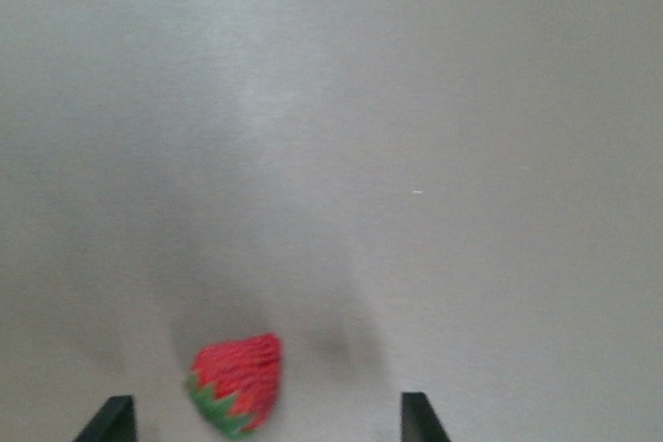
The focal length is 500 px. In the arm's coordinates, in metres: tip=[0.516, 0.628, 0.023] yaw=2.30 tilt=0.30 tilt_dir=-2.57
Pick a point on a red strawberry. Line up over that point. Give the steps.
Red strawberry: pixel (231, 385)
Spot straight below the gripper: (269, 404)
Offset right in the picture ~ -0.013 m
Offset up in the picture ~ 0.009 m
Picture right, in the arm's axes = (cos(yaw), sin(yaw)) = (cos(2.30), sin(2.30)) = (-0.666, 0.746)
Picture up, in the arm's axes = (-sin(yaw), cos(yaw)) = (-0.746, -0.666)
Move = offset right * picture right + offset up * picture up = -0.013 * (-0.666, 0.746) + 0.009 * (-0.746, -0.666) = (0.002, -0.016) m
New position = tip + move = (0.516, 0.628) + (0.002, -0.016) = (0.518, 0.612) m
Length of the move = sqrt(0.002**2 + (-0.016)**2) = 0.016 m
Lined up before the move (within 0.02 m)? 0.016 < 0.02, so yes
